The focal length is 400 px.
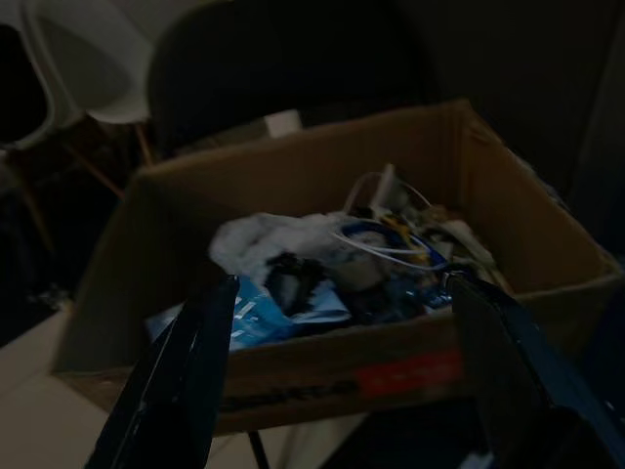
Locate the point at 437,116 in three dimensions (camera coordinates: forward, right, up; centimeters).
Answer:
(51.0, 16.0, 14.2)

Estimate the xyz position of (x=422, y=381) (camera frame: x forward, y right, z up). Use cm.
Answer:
(35.0, 9.7, -13.5)

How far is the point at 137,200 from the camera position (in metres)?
0.53

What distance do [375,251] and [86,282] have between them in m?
0.30

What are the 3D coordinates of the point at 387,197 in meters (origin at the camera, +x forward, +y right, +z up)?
(0.556, 0.104, 0.042)

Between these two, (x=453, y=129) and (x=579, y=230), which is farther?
(x=453, y=129)

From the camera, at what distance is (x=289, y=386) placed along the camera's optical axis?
342mm

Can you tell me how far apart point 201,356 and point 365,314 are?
1.075ft

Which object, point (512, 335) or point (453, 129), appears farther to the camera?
point (453, 129)

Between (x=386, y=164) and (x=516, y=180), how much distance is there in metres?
0.18

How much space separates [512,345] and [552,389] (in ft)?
0.04

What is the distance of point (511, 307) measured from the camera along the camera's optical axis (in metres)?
0.09

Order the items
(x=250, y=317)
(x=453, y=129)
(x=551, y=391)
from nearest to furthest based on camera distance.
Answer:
(x=551, y=391)
(x=250, y=317)
(x=453, y=129)

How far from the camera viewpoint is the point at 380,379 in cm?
34.3

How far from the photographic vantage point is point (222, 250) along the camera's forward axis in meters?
0.52

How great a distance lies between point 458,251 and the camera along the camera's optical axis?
50.6cm

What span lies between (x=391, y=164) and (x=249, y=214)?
21.5cm

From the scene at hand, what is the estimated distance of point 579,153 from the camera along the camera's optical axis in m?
0.53

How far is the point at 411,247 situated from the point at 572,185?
11.24 inches

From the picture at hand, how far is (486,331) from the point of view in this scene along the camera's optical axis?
8.7 cm

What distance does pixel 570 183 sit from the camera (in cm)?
55.8

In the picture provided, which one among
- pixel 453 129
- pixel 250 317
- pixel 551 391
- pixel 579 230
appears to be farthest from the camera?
pixel 453 129

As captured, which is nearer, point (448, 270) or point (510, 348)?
point (510, 348)
